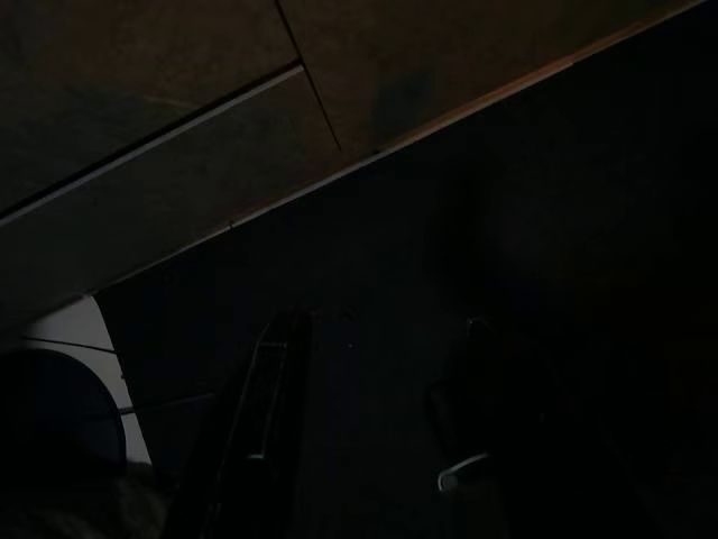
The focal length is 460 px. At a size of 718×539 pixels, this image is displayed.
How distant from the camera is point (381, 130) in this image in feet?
1.900

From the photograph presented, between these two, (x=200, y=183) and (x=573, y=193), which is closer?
(x=200, y=183)

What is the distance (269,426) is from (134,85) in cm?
33.5

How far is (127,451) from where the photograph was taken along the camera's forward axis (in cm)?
73.0

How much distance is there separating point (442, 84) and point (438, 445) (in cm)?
49.2

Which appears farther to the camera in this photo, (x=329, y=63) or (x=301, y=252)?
(x=301, y=252)

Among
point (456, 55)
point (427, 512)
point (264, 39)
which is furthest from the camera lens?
point (427, 512)

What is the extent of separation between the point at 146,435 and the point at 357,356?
0.365m

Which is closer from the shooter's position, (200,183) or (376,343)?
(200,183)

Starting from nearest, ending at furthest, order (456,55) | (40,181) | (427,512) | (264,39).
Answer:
1. (264,39)
2. (40,181)
3. (456,55)
4. (427,512)

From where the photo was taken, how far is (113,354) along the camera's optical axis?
74.6 cm

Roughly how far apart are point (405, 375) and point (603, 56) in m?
0.565

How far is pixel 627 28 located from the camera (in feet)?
2.132

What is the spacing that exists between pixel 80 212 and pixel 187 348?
1.084 feet

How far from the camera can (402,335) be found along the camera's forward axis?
2.259ft

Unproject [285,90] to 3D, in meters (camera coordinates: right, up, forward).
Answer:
(-0.069, 0.158, 0.406)

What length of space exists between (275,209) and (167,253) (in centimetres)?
18.5

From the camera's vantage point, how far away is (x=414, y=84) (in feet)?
1.645

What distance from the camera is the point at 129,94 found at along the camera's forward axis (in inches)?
13.08

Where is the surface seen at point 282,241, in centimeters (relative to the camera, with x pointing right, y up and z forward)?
(-12.7, 4.1, 72.1)

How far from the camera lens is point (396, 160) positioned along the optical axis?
711 mm

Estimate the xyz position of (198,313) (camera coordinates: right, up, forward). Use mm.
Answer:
(-263, -73, 730)

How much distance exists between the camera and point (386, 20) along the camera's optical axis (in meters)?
0.375
